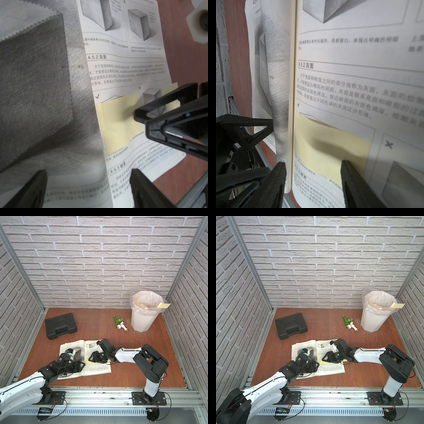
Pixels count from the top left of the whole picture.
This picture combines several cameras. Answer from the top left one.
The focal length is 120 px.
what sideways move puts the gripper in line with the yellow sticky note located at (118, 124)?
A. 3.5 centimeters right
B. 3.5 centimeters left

A

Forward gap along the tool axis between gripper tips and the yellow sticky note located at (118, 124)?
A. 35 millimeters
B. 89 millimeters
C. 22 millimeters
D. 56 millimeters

D

